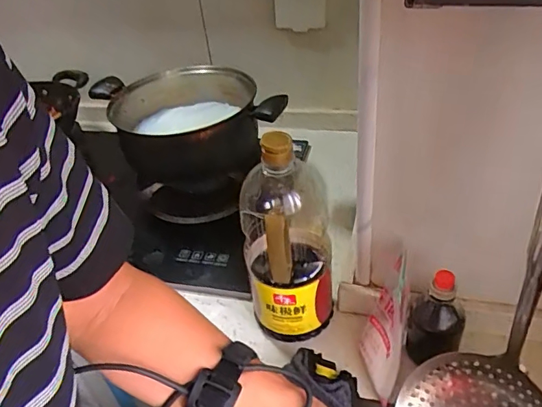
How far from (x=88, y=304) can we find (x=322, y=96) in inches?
29.36

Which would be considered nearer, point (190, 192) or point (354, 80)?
point (190, 192)

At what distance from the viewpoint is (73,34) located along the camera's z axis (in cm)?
113.0

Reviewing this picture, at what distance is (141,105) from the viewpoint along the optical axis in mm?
868

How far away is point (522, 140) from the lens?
507mm

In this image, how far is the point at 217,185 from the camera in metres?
0.82

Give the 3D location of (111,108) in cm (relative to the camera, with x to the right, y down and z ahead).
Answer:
(-27.0, -16.1, 80.7)

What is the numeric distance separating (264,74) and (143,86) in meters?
0.28

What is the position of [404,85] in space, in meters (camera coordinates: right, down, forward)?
(0.141, -0.125, 0.503)

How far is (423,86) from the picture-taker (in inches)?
19.50

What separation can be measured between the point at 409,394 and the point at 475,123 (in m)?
0.31

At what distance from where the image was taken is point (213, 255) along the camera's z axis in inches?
29.96

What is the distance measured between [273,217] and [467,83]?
23.9 centimetres

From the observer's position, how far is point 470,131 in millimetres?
522

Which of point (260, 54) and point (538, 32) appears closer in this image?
point (538, 32)

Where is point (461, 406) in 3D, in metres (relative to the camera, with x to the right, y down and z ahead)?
(0.210, 0.224, 0.523)

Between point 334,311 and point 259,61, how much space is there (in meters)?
0.58

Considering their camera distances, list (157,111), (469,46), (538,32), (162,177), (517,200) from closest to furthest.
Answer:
(538,32), (469,46), (517,200), (162,177), (157,111)

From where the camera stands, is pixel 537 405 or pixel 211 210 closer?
pixel 537 405

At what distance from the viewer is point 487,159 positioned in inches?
21.34

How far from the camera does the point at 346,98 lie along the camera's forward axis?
996 millimetres

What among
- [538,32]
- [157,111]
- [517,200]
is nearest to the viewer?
[538,32]

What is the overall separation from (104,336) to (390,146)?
1.239ft
